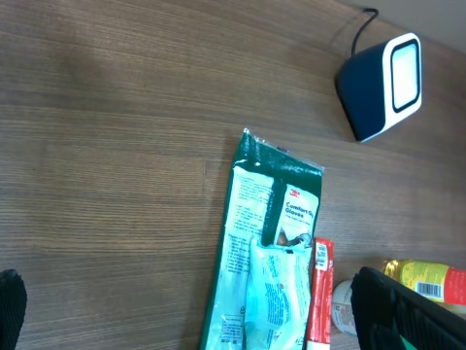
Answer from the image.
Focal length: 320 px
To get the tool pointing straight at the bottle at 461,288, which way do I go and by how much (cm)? Translate 31.6 cm to the right and 20.4 cm down.
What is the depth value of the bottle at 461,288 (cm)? Approximately 36.2 cm.
